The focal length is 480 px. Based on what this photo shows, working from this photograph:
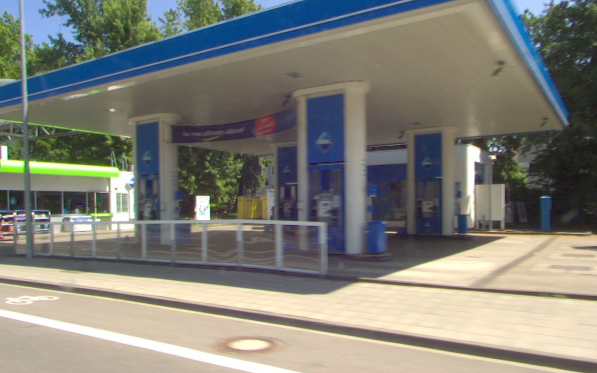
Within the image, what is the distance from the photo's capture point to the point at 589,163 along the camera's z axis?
26.3 metres

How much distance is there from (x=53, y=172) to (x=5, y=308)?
72.1 feet

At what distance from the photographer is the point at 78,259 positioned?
14.0 m

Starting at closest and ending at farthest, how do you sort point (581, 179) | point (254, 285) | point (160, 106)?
point (254, 285) < point (160, 106) < point (581, 179)

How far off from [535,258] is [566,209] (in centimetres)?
1749

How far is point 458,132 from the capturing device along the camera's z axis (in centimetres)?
2221

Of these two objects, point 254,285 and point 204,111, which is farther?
point 204,111

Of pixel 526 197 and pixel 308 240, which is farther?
pixel 526 197

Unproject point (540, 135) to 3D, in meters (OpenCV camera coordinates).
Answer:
(12.92, -2.58, 25.43)

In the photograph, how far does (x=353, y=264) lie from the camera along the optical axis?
12.3 meters

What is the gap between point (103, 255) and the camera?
15.4 m

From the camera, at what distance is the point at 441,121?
19411 mm

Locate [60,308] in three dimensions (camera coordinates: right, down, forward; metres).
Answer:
(-3.93, 1.94, 7.91)

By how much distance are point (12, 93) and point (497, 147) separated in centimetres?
3090

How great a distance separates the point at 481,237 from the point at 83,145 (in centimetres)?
3103

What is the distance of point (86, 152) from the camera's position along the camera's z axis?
37.1 meters

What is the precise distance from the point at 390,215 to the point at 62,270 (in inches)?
777

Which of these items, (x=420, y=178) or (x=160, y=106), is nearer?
(x=160, y=106)

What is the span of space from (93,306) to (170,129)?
10.5 m

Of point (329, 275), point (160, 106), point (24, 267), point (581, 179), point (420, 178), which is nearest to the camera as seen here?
point (329, 275)

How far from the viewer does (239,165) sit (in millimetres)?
41619

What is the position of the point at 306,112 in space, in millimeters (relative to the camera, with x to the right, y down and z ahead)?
(230, -2075, 14159)

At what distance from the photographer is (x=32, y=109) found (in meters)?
16.8
